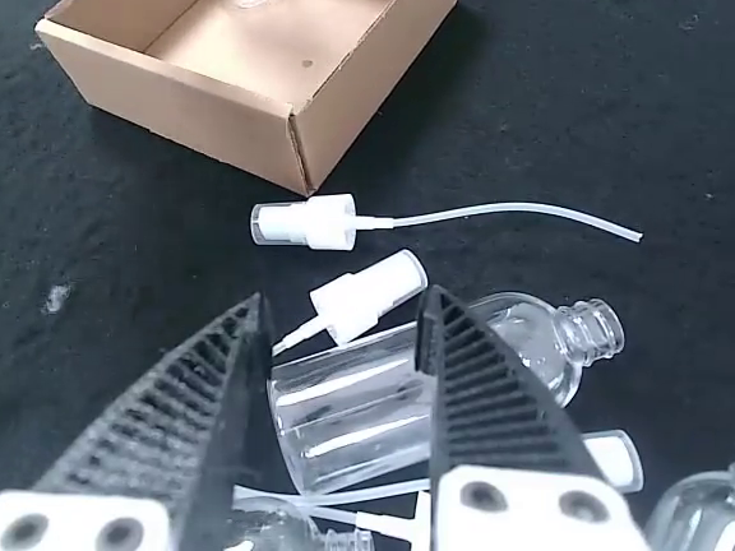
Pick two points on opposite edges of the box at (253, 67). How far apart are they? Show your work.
Real size ≈ 17.5 cm
Edges: (61, 67), (408, 67)
Apparent size = 408 - 61 = 347 px
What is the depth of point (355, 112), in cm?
26.3
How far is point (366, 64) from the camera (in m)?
0.252
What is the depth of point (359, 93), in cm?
25.7
